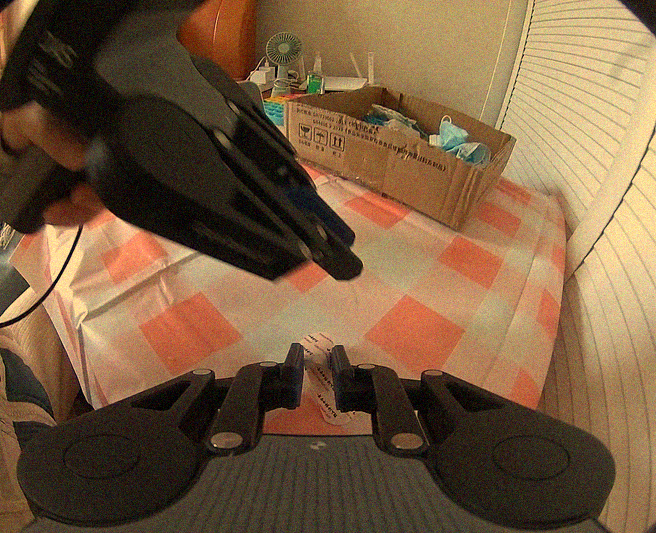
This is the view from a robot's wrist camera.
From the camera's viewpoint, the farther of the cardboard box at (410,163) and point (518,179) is point (518,179).
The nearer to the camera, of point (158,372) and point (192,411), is point (192,411).
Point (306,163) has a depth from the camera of 0.369m.
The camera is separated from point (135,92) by 0.067m.
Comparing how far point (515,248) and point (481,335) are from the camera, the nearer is point (481,335).
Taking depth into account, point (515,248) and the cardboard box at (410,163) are 0.148m apart.
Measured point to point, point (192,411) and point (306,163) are 0.351m apart.
